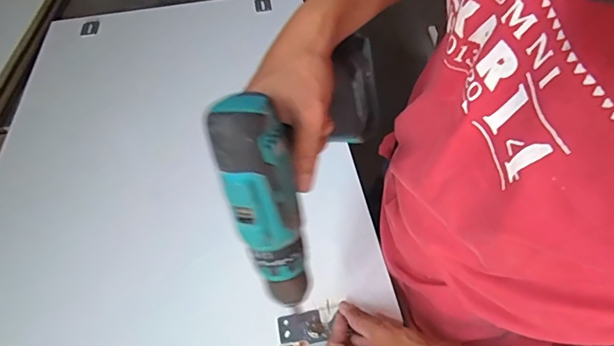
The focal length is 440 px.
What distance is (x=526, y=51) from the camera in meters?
0.241

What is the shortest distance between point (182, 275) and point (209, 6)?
0.564 metres

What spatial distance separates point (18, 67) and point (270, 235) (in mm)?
759

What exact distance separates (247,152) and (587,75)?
19.4 cm

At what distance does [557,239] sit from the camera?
25.1 centimetres

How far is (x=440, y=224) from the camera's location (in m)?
0.355

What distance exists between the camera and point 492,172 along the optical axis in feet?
0.920

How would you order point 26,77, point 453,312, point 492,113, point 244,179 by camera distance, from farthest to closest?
point 26,77, point 453,312, point 244,179, point 492,113

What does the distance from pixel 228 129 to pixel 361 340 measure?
0.921 ft

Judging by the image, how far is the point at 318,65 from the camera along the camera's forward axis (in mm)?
343

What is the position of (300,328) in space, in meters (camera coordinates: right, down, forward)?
(-0.007, 0.170, 0.479)

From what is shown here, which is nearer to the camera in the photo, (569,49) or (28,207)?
(569,49)

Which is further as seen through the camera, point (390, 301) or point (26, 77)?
point (26, 77)

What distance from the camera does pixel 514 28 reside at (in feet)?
0.795

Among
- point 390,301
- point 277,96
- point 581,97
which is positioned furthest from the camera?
point 390,301

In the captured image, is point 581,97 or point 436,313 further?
point 436,313

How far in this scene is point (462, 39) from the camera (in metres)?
0.283

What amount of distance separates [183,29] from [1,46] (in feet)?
1.910

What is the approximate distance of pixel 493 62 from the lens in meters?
0.262

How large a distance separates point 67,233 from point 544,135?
0.714 m

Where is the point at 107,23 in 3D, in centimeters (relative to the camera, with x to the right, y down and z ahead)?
(-41.5, -30.9, 91.6)

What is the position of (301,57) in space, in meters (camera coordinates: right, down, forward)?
(-0.004, -0.089, 0.341)

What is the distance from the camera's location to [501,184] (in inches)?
10.78
